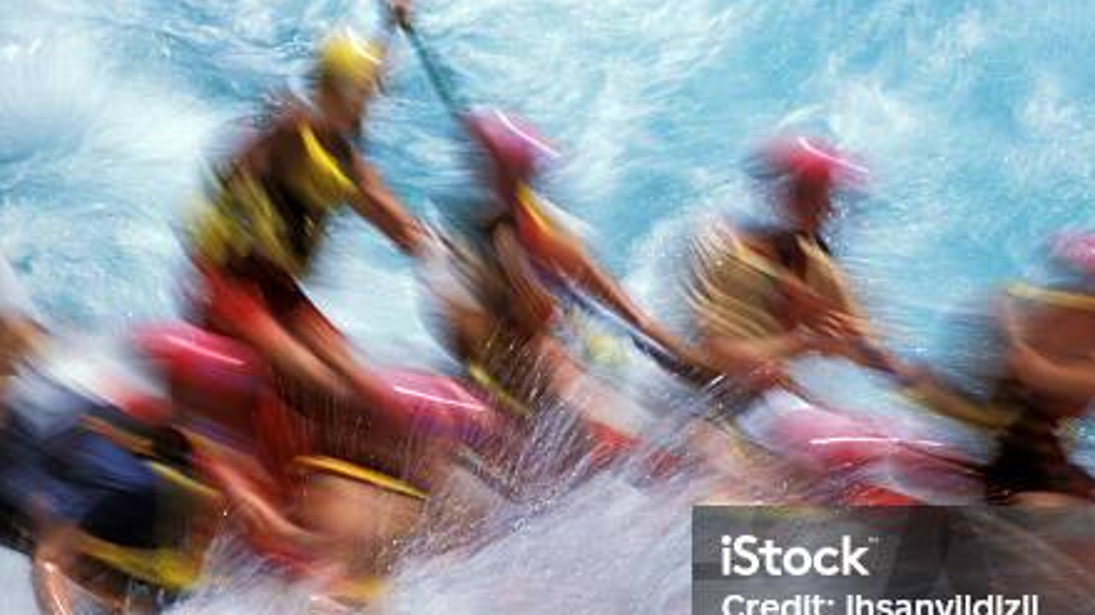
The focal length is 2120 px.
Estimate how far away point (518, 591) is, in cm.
461.4
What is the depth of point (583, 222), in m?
5.359
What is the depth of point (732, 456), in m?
4.745
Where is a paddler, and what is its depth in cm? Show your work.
Pixel: (284, 322)
Edges: (319, 48), (349, 541)
Apparent span = √((349 - 319)² + (541 - 48)²) = 494 px
Physical span ≈ 115.5 cm
Distance from the camera = focal length · physical span / apparent span = 2120 · 115.5 / 494 = 495.7 cm
